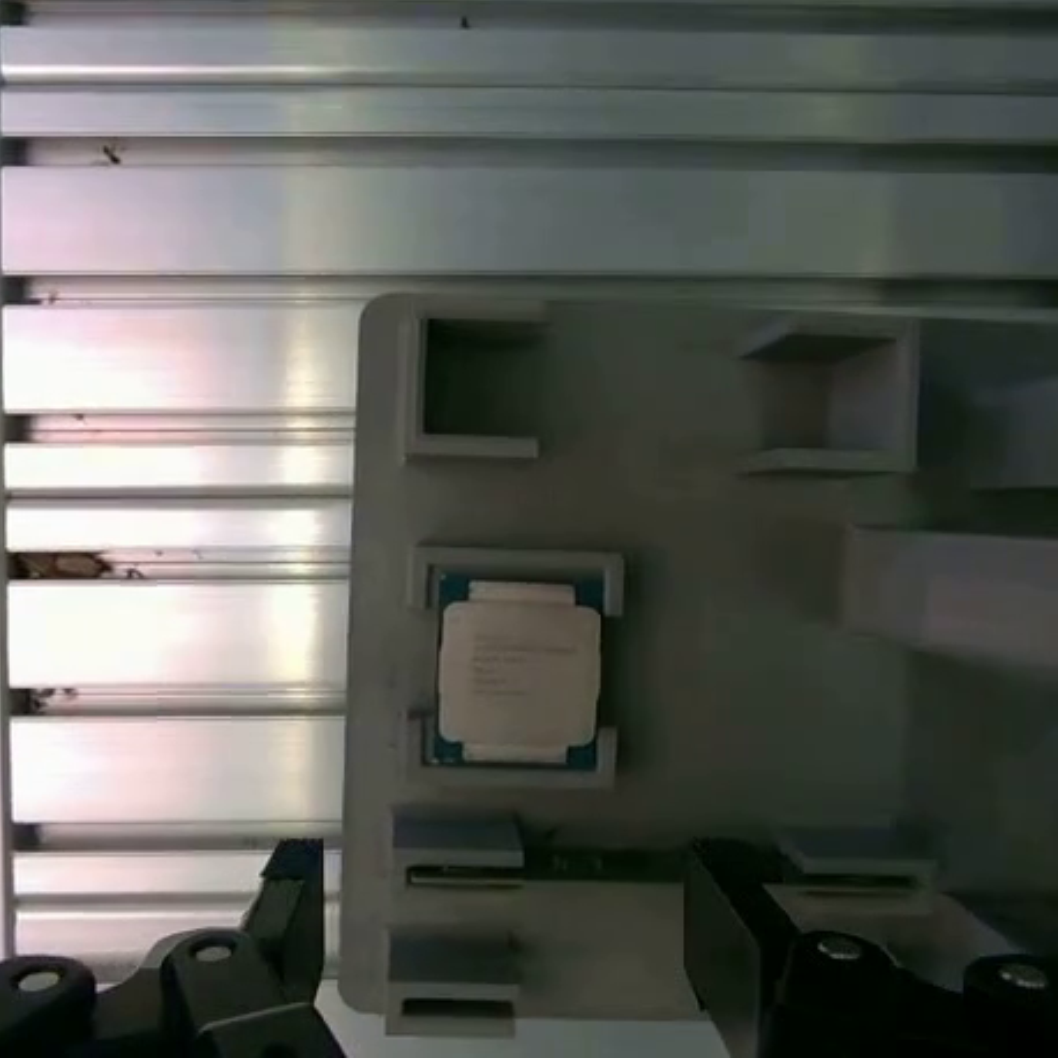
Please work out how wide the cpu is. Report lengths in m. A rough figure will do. 0.04
